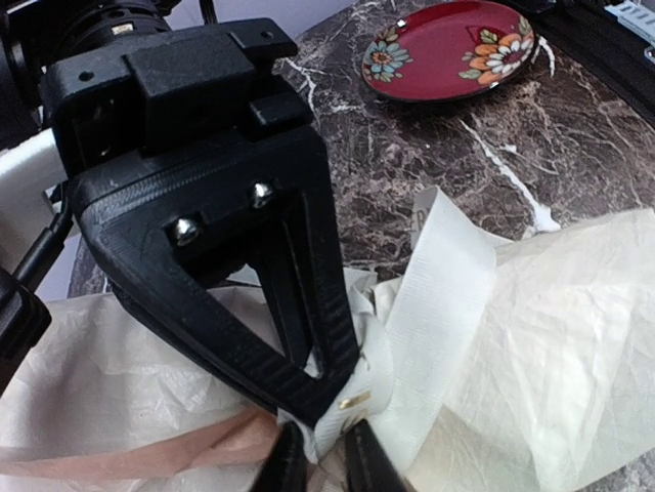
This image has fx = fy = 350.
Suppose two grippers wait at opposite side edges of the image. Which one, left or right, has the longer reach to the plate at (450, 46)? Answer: left
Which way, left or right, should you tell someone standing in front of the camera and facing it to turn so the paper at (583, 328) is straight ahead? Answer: left
